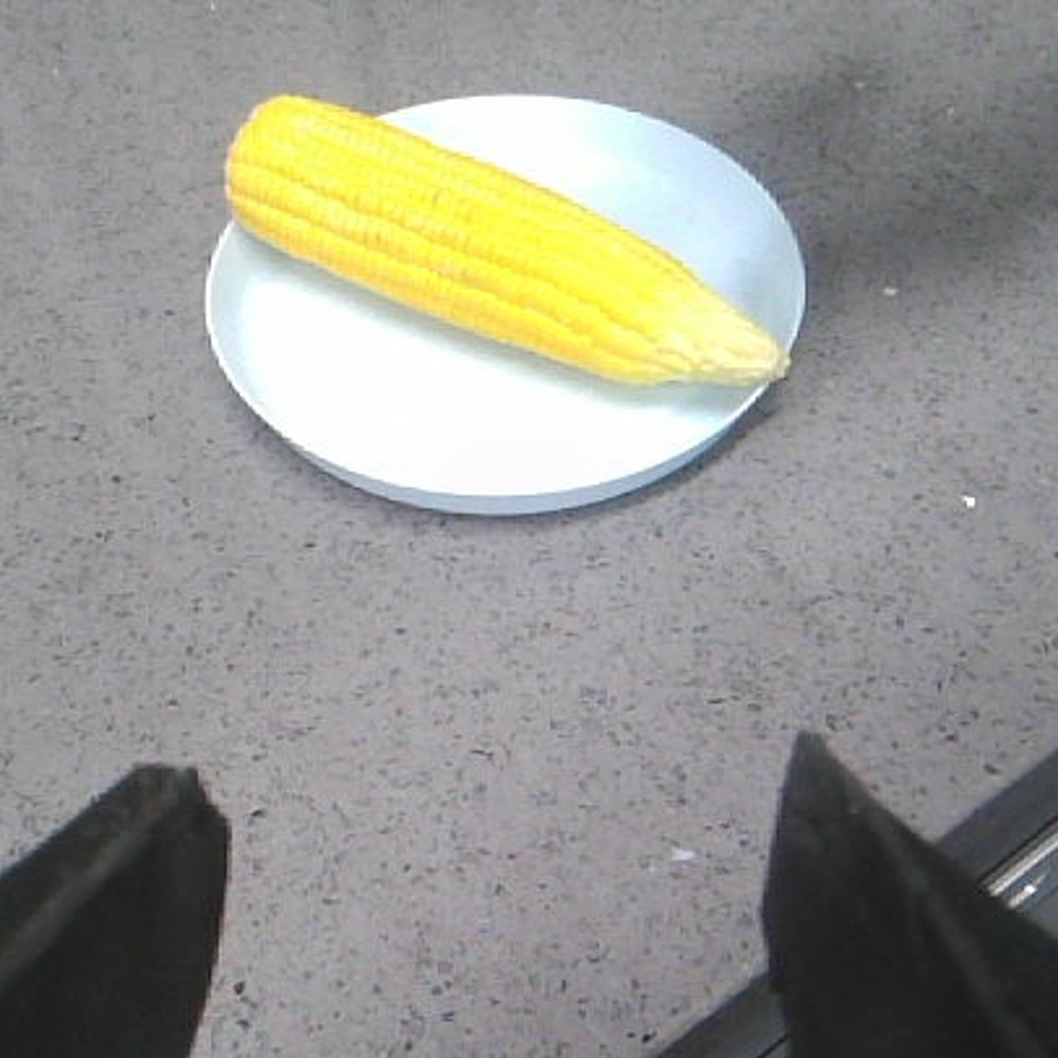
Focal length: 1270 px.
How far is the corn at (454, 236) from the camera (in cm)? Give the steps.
True span ~ 17.9 cm
Endpoints: (230, 146), (783, 370)
Span in the image = sqrt((783 - 230)**2 + (370 - 146)**2) = 597 px
Depth = focal length * true span / span in the image = 1270 * 17.9 / 597 = 38.1 cm
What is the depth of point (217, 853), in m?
0.114
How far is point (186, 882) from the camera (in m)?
0.107
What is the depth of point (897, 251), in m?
0.422
